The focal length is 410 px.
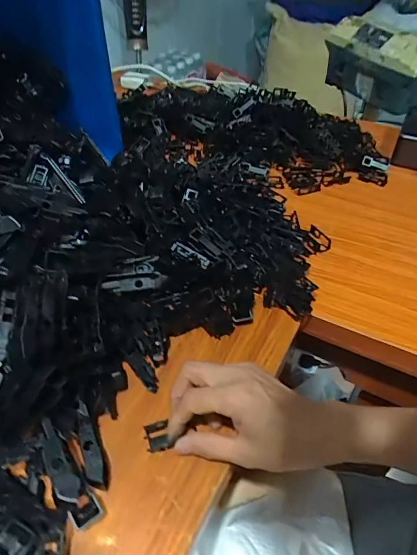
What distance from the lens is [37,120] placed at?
0.438 meters

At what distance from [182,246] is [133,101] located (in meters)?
0.393

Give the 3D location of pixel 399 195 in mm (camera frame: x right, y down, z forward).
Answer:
(264, -113, 560)

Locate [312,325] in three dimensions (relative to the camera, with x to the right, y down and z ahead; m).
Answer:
(0.106, 0.049, 0.415)

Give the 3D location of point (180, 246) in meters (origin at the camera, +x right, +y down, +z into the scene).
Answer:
(-0.028, -0.032, 0.409)

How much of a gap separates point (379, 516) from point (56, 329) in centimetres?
30.8

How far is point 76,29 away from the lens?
18.15 inches

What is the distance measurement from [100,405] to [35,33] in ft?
1.418

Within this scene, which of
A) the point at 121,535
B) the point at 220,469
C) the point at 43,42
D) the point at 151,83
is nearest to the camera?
the point at 121,535

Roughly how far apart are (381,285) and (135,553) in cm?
33.6

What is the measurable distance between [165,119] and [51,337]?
47.5 cm

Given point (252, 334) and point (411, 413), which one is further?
point (252, 334)

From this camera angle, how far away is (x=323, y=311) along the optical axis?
1.342 feet

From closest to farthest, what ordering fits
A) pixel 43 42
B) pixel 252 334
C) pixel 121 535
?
pixel 121 535 < pixel 252 334 < pixel 43 42

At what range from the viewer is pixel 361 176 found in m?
0.585

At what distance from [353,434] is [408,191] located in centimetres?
40.4

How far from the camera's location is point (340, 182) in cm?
58.2

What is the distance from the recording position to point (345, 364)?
0.447 m

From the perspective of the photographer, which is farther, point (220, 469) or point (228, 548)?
point (228, 548)

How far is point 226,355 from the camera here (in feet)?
1.225

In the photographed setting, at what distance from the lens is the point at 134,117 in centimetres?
66.8

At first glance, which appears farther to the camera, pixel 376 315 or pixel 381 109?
pixel 381 109

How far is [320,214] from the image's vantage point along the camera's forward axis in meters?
0.529
